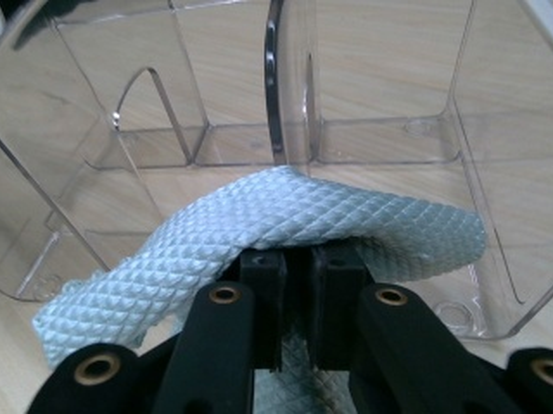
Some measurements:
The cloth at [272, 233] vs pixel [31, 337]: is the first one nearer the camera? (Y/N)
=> Y.
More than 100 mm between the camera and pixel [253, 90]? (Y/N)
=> Y.
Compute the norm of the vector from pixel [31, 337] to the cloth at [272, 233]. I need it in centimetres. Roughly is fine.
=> 17 cm.
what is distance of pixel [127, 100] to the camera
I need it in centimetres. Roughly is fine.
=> 31 cm.
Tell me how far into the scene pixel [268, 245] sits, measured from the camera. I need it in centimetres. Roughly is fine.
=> 8 cm.
